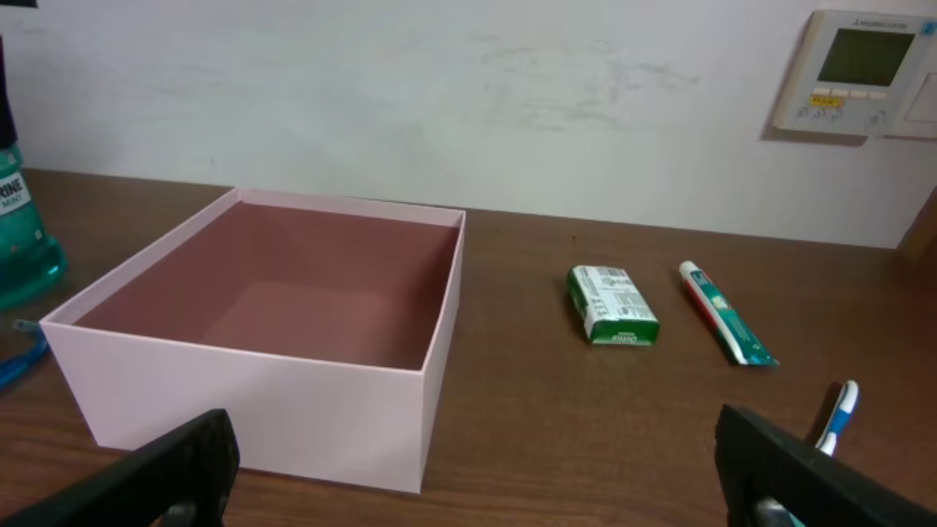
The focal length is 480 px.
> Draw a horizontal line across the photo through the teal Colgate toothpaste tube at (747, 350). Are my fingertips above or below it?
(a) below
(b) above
a
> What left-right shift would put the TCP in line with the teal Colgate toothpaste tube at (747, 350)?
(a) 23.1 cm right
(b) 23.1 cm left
a
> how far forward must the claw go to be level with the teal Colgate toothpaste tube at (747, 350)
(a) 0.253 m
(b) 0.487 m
a
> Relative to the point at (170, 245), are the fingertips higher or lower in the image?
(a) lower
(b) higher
a
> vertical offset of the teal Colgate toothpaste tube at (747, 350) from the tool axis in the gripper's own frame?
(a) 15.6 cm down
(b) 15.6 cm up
a
